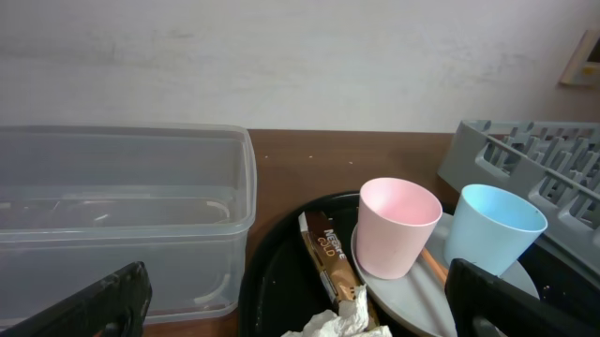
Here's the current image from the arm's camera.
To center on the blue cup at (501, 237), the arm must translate right.
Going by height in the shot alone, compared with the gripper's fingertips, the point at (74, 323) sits lower.
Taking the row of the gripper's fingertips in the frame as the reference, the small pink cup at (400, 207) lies above it.
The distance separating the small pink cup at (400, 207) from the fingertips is 25 cm.
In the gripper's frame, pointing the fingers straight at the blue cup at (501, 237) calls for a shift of 19 cm right and 11 cm down.
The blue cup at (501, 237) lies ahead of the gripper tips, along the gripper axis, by 15 cm.
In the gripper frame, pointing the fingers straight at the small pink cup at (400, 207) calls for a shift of 11 cm right and 11 cm down.
